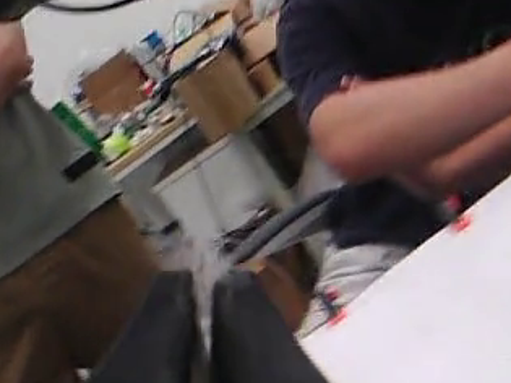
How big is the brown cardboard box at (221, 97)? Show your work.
Real span ≈ 18.1 cm
Opposite edges: (200, 66), (241, 127)
Span in the image = √((241 - 200)² + (127 - 66)²) = 73 px
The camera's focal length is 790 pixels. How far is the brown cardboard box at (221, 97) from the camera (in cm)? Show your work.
Distance from the camera = focal length · real span / span in the image = 790 · 18.1 / 73 = 195.9 cm
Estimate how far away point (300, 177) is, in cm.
218.8
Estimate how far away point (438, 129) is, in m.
0.688
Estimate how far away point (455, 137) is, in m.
0.688
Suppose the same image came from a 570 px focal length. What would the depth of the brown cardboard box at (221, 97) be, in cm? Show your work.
Distance from the camera = focal length · real span / span in the image = 570 · 18.1 / 73 = 141.3 cm
